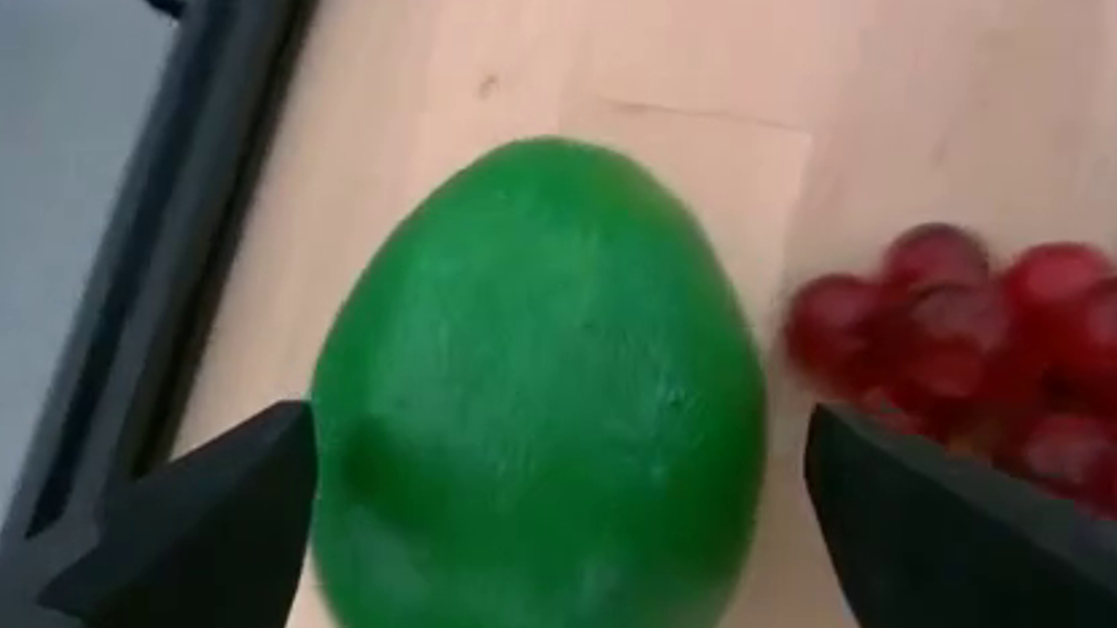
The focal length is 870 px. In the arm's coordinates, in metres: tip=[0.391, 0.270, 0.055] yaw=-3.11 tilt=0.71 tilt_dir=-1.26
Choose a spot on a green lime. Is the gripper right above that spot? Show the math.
Green lime: pixel (538, 430)
Going straight down, the gripper lands at: (559, 455)
Offset right in the image ~ 0.000 m
Offset up in the image ~ 0.001 m
Image right, in the arm's axes = (cos(yaw), sin(yaw)) = (cos(-3.11), sin(-3.11)) = (-1.000, -0.032)
Image up, in the arm's axes = (-sin(yaw), cos(yaw)) = (0.032, -1.000)
Move = offset right * image right + offset up * image up = 0.000 * (-1.000, -0.032) + 0.001 * (0.032, -1.000) = (0.000, -0.001) m
Goal = tip + move = (0.391, 0.270) + (0.000, -0.001) = (0.391, 0.269) m
Length of the move = sqrt(0.000**2 + (-0.001)**2) = 0.001 m
Lined up (within 0.02 m)? 0.001 < 0.02, so yes
